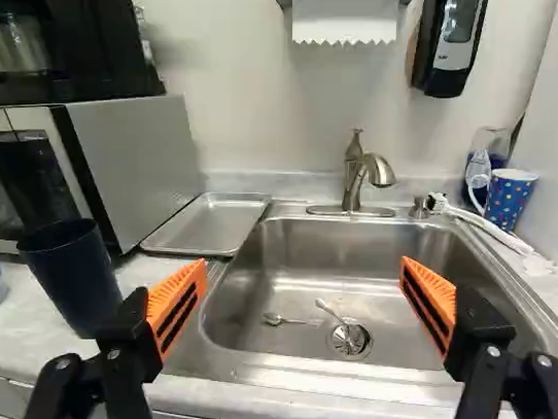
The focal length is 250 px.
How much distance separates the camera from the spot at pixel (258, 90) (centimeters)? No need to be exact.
72 cm
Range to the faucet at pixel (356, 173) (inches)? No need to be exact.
24 in
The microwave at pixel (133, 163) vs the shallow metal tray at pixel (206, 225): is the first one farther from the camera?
no
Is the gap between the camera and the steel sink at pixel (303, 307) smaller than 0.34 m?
no
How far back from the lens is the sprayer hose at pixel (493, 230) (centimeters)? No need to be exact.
55 cm
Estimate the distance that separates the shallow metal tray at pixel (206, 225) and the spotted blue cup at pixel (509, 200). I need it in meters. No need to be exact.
0.76 m
